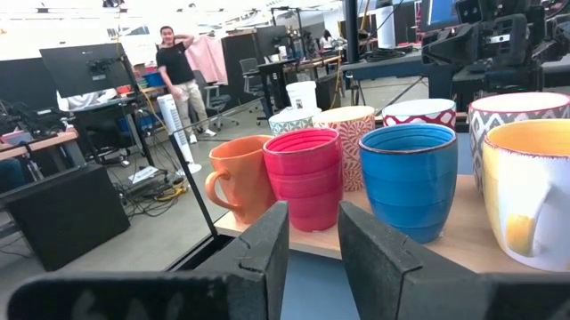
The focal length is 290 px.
Comparing the point at column 13, row 159 and the point at column 461, row 44, the more distant object is the point at column 13, row 159.
From the point at column 196, row 61 to the point at column 461, row 44 it is 5.00 m.
The z-distance from the camera to the point at column 250, row 257 is 0.06 m.
Taking depth into account, the point at column 21, row 86 and the point at column 13, row 159 are 0.80 m apart.
The depth of the point at column 196, row 61 is 4.87 m.
In this photo, of the point at column 21, row 86 and the point at column 292, row 39, the one closer to the camera is the point at column 21, row 86.
